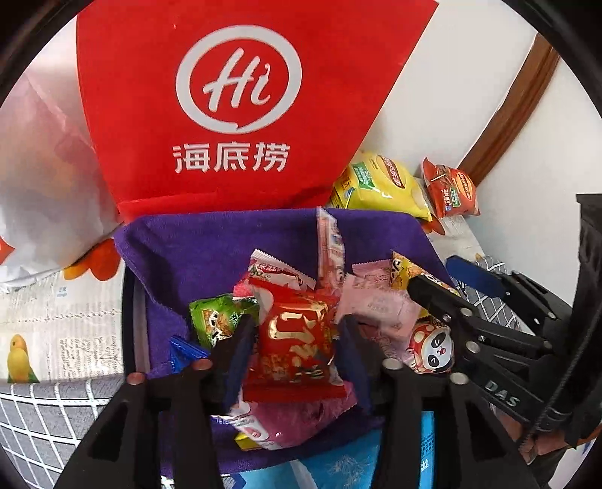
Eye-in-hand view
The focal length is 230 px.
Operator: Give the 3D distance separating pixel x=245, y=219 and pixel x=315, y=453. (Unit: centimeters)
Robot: Estimated: 20.3 centimetres.
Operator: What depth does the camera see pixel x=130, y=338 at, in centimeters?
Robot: 13.6 centimetres, roughly.
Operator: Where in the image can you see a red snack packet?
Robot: x=297, y=346
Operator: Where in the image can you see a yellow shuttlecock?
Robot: I can't answer that: there isn't a yellow shuttlecock in the photo.
